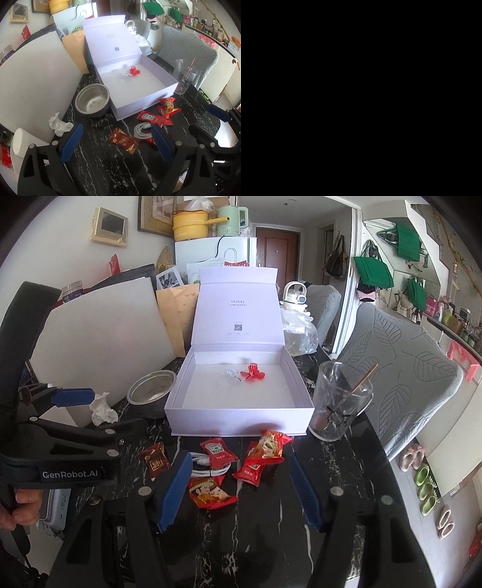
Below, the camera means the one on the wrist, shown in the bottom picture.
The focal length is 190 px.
Find the distance between the open white gift box @ column 241, row 419 and the camera. -> 26.9 centimeters.
What depth does the camera see the white foam board @ column 106, row 331 at? -> 28.4 centimeters.
Which of the point at column 94, row 468 and the stick @ column 365, row 378 is at the greater distance from the camera? -> The stick @ column 365, row 378.
Compared with the steel bowl @ column 152, row 389, is the black marble table @ column 241, row 543 farther from the camera? (Y/N) -> N.
